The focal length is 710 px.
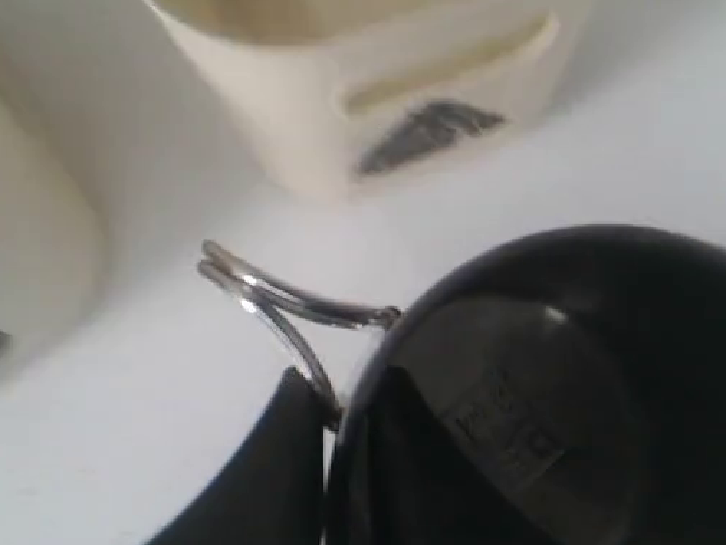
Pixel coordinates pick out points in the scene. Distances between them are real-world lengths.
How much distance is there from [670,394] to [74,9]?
0.368 metres

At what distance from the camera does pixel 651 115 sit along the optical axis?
0.355 metres

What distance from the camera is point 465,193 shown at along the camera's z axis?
351mm

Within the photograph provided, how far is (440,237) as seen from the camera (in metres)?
0.346

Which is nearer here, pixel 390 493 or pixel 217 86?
pixel 390 493

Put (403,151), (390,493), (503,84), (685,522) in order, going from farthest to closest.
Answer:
(403,151) > (503,84) > (685,522) > (390,493)

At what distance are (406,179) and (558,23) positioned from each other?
0.380ft

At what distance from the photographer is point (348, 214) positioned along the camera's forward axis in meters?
0.351

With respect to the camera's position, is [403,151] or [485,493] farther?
[403,151]

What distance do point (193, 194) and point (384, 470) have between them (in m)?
0.293

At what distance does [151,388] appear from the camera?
336 millimetres

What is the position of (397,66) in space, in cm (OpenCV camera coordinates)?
(1.1, -6.7, 22.8)

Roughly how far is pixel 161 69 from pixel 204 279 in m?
0.120

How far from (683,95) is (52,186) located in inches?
11.73

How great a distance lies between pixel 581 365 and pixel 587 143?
226 mm

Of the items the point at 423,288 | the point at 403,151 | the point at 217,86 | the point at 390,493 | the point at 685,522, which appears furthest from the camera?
the point at 423,288

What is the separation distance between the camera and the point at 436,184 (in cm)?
35.2

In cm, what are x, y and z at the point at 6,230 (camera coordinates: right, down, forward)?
(-11.9, -1.4, 23.4)

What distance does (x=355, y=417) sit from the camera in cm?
9.9

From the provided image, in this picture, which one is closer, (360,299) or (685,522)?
(685,522)

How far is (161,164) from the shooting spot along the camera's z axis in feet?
1.189

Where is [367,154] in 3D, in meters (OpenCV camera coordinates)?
(0.002, -0.048, 0.287)

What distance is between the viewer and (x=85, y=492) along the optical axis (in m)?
0.326
